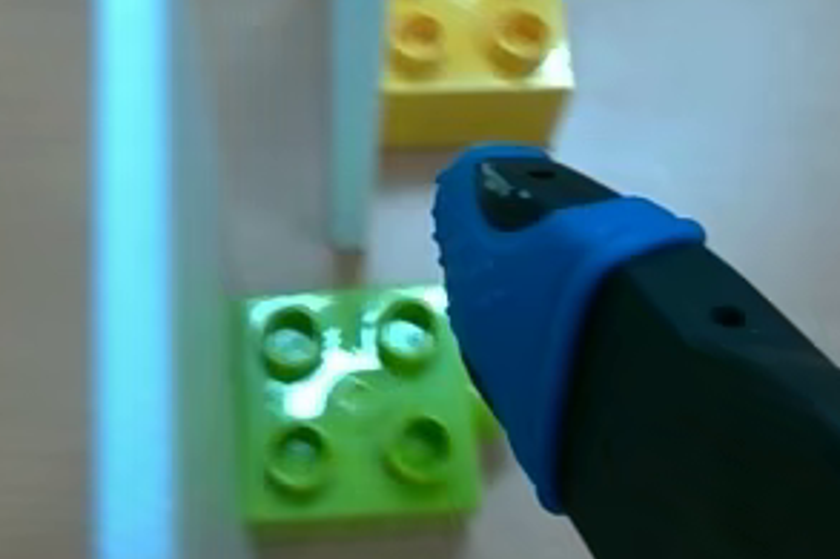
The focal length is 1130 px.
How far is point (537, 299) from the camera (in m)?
0.113
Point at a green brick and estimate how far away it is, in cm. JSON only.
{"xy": [351, 405], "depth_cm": 16.0}
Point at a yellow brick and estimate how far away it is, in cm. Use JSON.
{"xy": [471, 10], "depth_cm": 18.2}
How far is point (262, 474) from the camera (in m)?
0.158
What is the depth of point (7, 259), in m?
0.196
